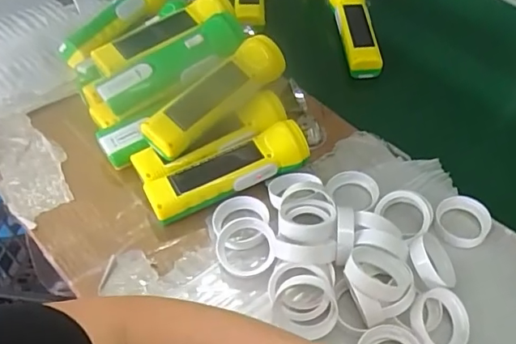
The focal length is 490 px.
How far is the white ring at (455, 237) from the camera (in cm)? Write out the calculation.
Edge pixels: (434, 221), (492, 221)
True size ≈ 5.7 cm
Apparent size = 492 − 434 = 58 px
Distance from the camera = focal length × true size / apparent size = 490 × 5.7 / 58 = 48.2 cm
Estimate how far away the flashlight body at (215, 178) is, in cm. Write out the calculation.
Edge pixels: (151, 208), (305, 137)
True size ≈ 16.8 cm
Apparent size = √((305 − 151)² + (208 − 137)²) = 170 px
Distance from the camera = focal length × true size / apparent size = 490 × 16.8 / 170 = 48.4 cm
